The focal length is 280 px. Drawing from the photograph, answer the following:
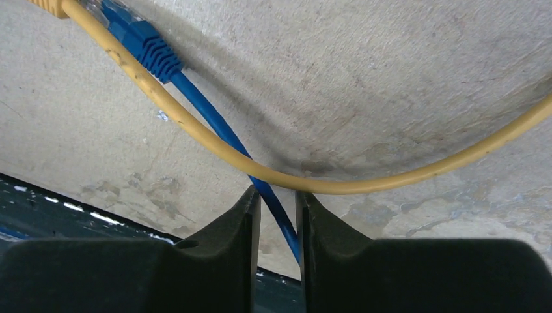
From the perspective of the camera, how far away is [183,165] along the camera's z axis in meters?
0.156

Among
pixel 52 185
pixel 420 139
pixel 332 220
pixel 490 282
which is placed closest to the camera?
pixel 490 282

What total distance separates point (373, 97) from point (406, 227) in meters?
0.083

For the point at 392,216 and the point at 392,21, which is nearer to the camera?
the point at 392,21

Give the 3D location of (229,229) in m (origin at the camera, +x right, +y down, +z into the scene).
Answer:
(-0.016, 0.021, 0.087)

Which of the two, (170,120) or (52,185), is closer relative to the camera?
(170,120)

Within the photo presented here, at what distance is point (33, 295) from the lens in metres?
0.030

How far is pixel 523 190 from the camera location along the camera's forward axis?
13.2 centimetres

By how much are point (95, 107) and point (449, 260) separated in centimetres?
16.1

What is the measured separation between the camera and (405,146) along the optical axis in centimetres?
12.7

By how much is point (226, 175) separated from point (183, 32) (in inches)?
2.89

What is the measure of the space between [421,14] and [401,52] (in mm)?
13

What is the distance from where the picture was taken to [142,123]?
14.2 cm

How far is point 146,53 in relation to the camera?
104 millimetres

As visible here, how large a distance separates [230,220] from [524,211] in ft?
0.476

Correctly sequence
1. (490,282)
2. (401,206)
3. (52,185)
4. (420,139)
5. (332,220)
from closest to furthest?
(490,282), (332,220), (420,139), (401,206), (52,185)

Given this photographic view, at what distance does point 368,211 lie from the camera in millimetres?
155

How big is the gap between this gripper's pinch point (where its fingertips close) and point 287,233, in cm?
1.3

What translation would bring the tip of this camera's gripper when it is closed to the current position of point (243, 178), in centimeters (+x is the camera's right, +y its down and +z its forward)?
(-1.9, -1.6, 0.6)

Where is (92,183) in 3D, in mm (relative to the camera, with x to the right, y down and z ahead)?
(-119, 15, 177)

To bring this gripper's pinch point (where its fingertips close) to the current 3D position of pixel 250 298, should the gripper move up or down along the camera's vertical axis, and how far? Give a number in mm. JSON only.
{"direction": "down", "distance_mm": 26}

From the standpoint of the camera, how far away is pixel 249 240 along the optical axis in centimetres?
10.0

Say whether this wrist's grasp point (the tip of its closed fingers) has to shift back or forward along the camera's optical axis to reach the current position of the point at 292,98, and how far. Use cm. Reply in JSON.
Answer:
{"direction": "back", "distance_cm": 2.7}

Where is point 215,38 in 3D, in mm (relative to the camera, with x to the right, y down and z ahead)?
(-26, -48, 111)

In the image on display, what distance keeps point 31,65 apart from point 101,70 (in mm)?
36

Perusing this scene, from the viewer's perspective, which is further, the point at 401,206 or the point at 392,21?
the point at 401,206

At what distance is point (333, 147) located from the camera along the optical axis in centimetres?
13.3
